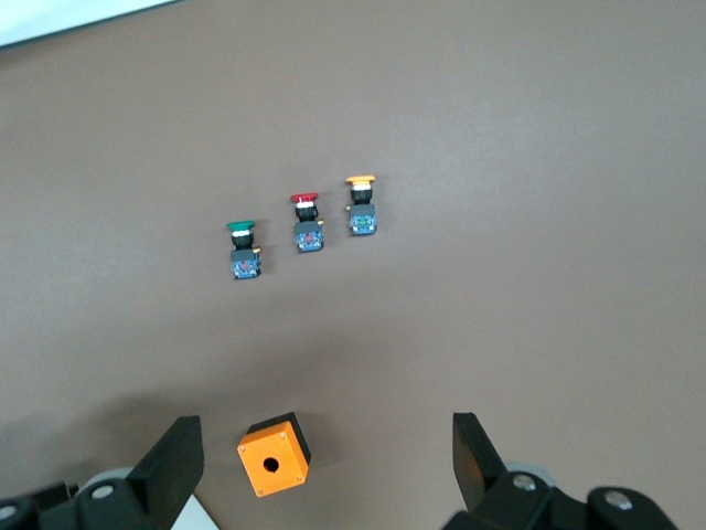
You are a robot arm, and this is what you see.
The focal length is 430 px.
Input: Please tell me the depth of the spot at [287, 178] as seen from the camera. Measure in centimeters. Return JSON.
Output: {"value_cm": 59.5}
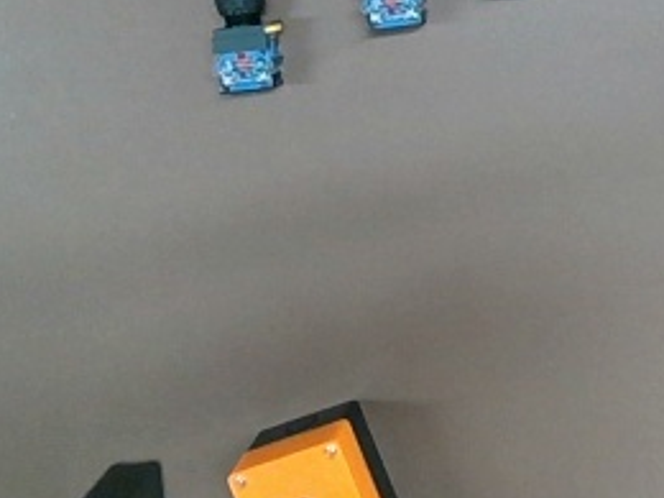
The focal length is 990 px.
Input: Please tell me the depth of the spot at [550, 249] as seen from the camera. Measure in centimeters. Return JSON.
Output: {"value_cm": 61.6}
